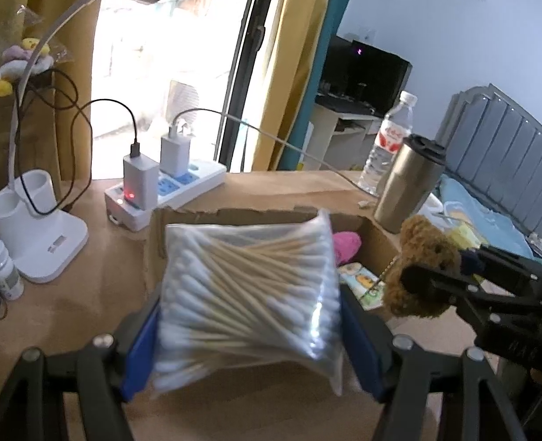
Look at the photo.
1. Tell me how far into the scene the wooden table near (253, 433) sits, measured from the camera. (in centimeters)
~16.7 cm
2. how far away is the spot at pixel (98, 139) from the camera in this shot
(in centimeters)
~172.5 cm
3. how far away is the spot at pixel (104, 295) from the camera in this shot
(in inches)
~8.7 in
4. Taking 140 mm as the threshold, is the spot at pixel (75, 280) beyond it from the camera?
Yes
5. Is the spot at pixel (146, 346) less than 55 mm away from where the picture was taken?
No
